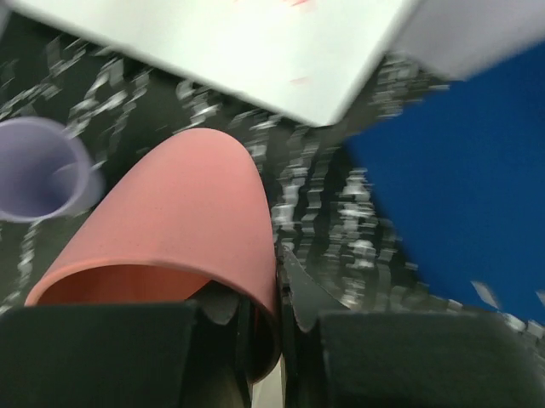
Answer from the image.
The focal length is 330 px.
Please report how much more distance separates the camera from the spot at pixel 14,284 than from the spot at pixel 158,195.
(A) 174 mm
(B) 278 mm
B
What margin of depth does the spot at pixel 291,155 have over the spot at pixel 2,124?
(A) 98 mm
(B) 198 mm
B
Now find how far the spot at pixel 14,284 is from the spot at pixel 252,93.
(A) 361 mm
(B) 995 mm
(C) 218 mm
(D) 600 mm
A
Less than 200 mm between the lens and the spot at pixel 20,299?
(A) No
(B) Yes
A
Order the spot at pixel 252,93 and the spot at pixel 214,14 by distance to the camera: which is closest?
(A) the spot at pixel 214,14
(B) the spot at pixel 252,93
A
